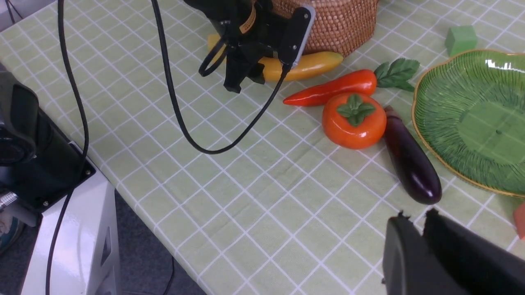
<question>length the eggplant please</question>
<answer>Roughly 0.137m</answer>
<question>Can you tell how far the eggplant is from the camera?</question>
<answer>Roughly 0.479m</answer>
